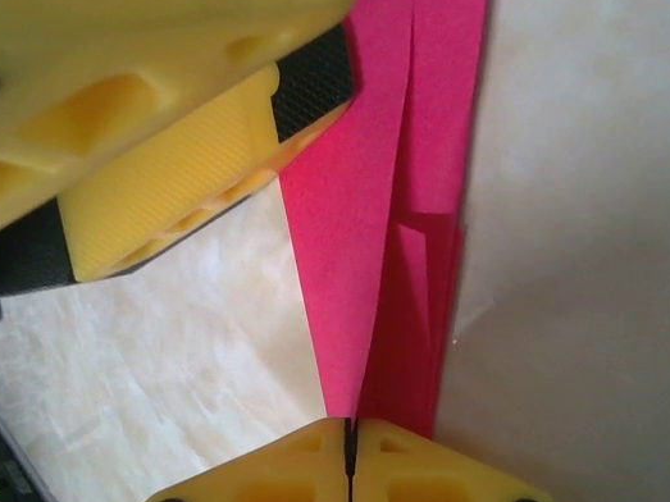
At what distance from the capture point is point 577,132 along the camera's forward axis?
0.07 m

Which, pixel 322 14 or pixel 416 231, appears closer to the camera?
pixel 322 14

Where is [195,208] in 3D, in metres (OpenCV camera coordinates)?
(-0.024, -0.007, 0.089)

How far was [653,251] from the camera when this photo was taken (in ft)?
0.20

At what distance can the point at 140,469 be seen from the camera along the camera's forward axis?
0.641ft

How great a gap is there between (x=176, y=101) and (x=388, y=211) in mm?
49

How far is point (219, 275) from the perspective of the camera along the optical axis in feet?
0.43

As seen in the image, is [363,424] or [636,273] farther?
[363,424]

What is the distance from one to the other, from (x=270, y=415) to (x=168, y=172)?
0.224 feet

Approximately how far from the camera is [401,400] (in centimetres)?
9.3

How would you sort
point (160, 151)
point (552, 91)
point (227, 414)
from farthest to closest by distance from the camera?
point (227, 414)
point (160, 151)
point (552, 91)

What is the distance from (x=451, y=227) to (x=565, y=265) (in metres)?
0.02

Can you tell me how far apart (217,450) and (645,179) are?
0.13 m

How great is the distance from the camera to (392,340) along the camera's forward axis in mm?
91

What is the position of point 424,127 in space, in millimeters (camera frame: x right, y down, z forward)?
(14, -20, 80)

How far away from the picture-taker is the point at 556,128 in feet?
0.22

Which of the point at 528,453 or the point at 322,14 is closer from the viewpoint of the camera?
the point at 322,14

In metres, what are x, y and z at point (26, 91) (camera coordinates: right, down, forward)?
(-0.019, -0.010, 0.031)

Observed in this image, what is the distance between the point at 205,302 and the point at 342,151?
0.07 metres

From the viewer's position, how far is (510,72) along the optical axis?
7.0 cm

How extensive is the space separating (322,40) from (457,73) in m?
0.02

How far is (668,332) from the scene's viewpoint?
6.1 centimetres

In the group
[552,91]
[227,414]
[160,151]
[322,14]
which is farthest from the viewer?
[227,414]
